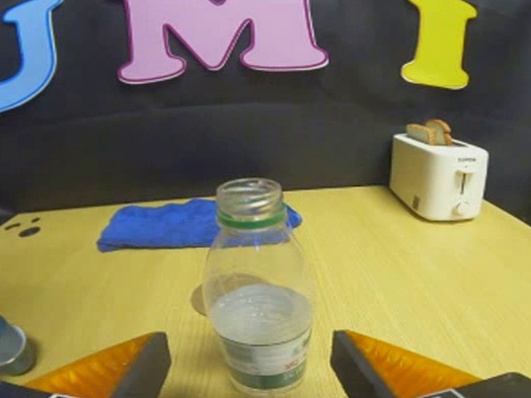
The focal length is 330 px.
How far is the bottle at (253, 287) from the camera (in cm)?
19.5
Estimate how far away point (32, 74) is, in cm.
51.5
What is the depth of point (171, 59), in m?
0.545
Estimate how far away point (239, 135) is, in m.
0.664
